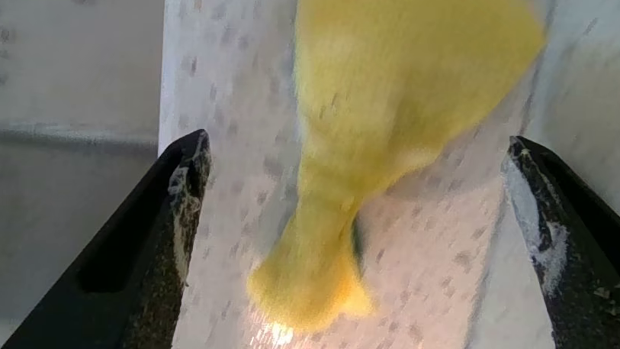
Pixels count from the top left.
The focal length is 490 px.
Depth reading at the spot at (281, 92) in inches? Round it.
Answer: 6 in
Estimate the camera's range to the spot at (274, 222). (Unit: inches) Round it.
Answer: 6 in
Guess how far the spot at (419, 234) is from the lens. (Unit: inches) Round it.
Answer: 6 in
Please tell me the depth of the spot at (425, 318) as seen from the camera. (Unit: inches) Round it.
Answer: 6 in
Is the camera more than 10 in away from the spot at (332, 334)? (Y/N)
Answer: N
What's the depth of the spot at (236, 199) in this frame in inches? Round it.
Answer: 6 in
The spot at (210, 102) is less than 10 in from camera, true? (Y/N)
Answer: Y
